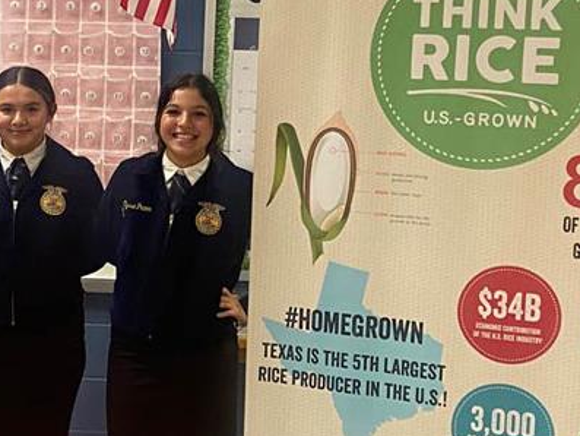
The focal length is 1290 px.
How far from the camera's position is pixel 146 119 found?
4.56 meters

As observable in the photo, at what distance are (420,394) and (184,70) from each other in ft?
5.98

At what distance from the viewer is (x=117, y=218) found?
3.50m

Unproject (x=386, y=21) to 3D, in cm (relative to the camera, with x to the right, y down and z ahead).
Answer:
(22, -46, 312)

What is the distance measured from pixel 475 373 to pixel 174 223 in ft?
2.92

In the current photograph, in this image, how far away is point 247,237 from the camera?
3.57m

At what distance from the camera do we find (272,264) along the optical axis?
326 centimetres

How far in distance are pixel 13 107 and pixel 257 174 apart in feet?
2.26

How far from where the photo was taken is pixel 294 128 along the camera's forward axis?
3.23 m

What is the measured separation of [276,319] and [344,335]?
0.58ft

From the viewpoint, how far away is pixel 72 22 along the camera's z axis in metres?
4.48

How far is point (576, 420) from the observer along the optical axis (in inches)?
119

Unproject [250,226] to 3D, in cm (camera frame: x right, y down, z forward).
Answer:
(-11, 2, 345)

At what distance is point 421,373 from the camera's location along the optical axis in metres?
3.13

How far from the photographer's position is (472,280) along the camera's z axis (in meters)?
3.08

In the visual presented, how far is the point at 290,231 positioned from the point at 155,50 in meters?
1.49

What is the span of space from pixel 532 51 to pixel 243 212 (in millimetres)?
909

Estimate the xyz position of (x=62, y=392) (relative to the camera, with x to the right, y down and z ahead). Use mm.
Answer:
(-625, 479, 3497)
